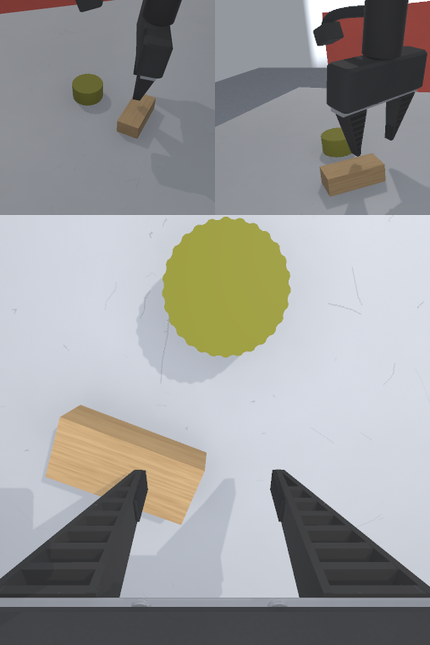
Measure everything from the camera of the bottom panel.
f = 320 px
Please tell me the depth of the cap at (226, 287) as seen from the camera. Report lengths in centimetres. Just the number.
12.6
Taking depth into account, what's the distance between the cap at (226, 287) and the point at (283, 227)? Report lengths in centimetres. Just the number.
4.6
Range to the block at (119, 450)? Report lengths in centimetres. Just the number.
15.3
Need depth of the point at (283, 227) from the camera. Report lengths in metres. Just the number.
0.143
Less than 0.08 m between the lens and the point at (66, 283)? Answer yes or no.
No.
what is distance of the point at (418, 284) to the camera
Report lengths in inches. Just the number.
5.9
